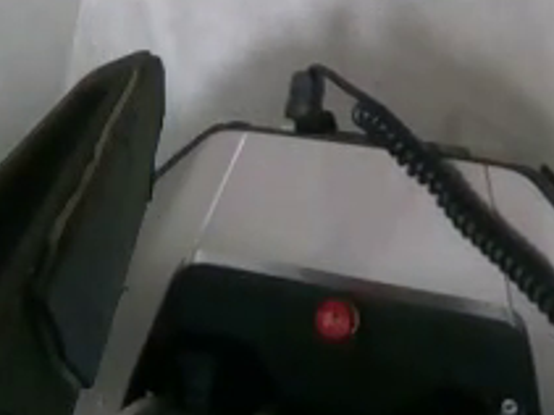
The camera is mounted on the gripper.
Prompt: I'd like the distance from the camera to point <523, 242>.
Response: The depth is 52.2 cm.

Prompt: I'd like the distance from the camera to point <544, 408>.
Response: The depth is 52.2 cm.

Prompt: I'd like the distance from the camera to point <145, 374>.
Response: The depth is 65.7 cm.

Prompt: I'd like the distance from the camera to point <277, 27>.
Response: The depth is 88.4 cm.

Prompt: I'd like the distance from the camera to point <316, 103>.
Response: The depth is 62.5 cm.

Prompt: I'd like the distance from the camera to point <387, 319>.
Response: The depth is 56.7 cm.

